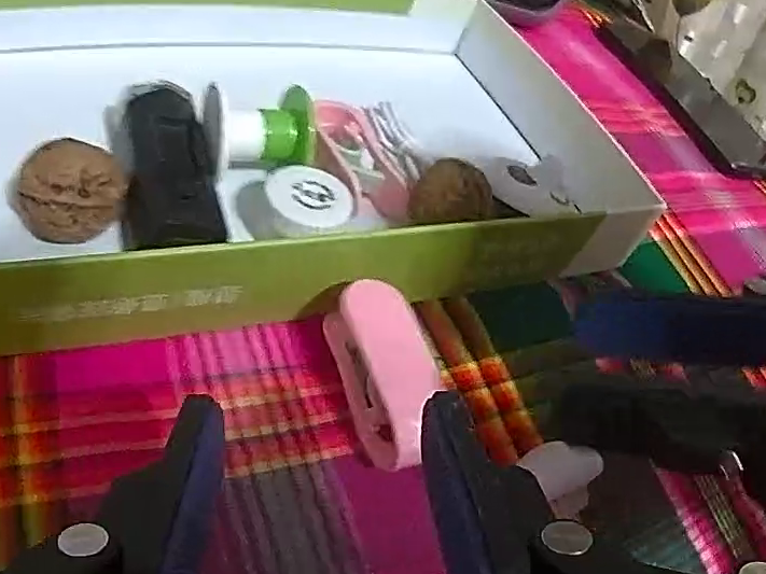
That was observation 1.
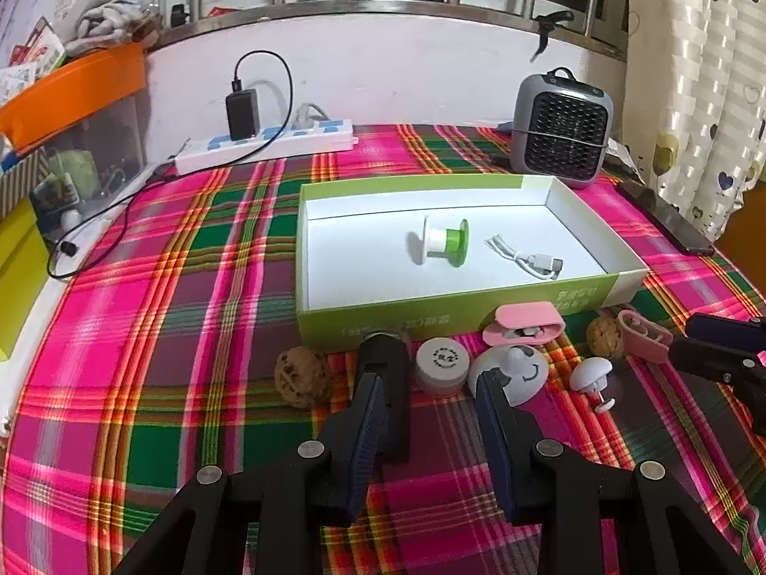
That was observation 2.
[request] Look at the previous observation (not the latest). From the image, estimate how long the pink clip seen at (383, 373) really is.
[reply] Probably 49 mm.
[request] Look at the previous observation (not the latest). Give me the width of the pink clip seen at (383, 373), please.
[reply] My estimate is 25 mm.
